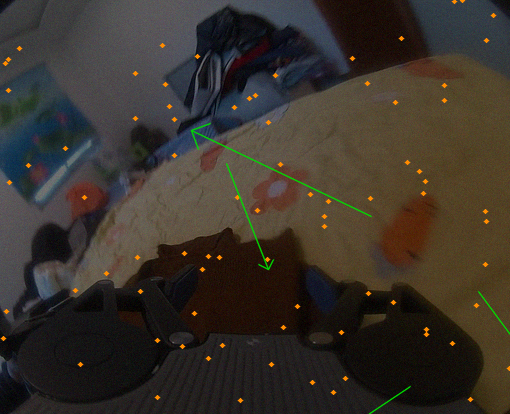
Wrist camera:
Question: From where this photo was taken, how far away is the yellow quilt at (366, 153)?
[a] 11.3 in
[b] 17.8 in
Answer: [a] 11.3 in

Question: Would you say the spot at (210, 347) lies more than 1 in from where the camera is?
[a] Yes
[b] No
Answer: [a] Yes

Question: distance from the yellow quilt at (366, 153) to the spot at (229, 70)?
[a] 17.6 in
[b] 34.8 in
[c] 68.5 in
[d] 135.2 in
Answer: [c] 68.5 in

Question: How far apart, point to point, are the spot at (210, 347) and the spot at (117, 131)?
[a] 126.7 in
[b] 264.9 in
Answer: [a] 126.7 in

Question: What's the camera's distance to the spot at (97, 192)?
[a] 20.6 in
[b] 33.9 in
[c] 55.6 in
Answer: [c] 55.6 in

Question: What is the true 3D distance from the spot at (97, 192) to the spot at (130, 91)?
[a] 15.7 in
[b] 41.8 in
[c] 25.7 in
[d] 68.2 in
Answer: [d] 68.2 in

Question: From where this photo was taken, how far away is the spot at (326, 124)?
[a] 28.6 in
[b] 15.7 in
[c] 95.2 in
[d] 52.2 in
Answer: [b] 15.7 in

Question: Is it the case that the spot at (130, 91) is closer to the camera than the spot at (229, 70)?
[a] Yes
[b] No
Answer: [b] No

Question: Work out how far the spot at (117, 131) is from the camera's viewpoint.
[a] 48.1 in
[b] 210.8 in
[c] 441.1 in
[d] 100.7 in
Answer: [d] 100.7 in

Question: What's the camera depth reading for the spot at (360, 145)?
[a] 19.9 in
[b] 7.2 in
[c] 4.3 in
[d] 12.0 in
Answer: [d] 12.0 in

